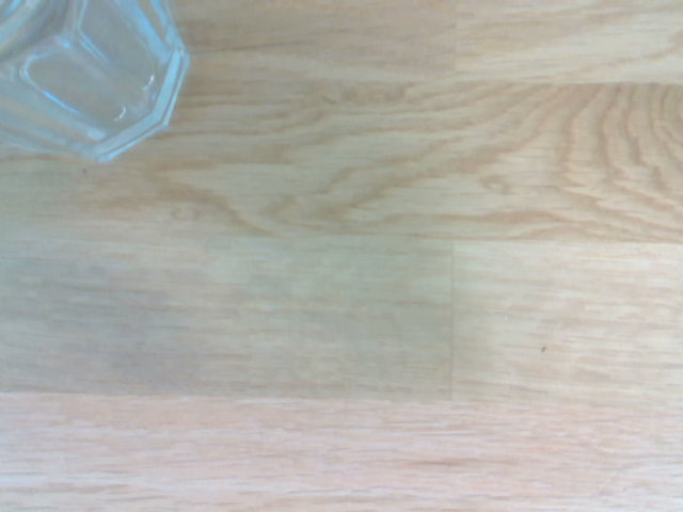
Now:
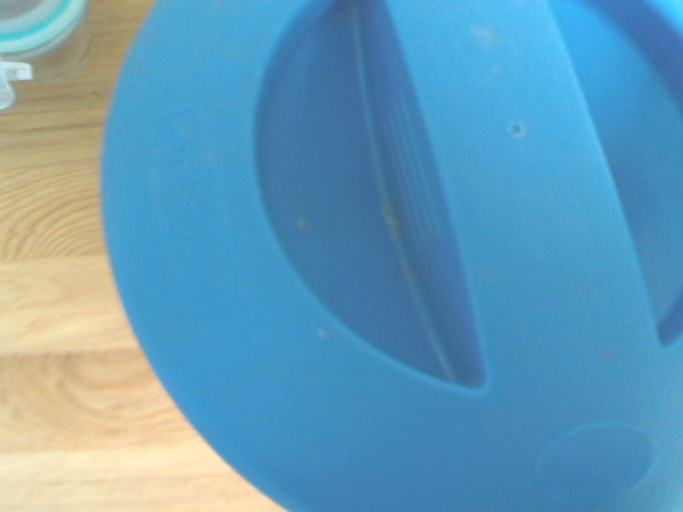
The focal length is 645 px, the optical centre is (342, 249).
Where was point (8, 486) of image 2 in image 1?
[637, 303]
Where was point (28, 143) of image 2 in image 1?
out of view
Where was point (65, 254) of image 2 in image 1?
out of view
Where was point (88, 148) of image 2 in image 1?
out of view
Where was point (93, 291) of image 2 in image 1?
out of view
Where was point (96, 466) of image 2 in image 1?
out of view
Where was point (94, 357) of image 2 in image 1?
out of view
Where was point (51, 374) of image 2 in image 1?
out of view
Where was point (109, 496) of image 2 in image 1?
out of view
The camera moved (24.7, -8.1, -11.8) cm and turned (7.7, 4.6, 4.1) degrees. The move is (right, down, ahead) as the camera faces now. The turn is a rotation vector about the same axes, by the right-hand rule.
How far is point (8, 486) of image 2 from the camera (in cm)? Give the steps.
Same point in image 1: (637, 303)
Lens distortion: small
Corrected for the turn = (637, 303) rotated by (-7.7, -4.6, -4.1) degrees = (587, 369)
Disparity in x = 587 - 8 = 579 px
Pixels from centre = 587 - 342 = 245 px
Depth = (focal length * move right - pixels from centre * move ahead) / disparity = (645 * 24.7 - 245 * (-11.8)) / 579 = (15931.5 - (-2891)) / 579 = 18822.5 / 579 = 32.5 cm
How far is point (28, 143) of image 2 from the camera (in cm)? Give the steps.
Same point in image 1: out of view, so can't triangulate
Estimated depth: about 36.0 cm
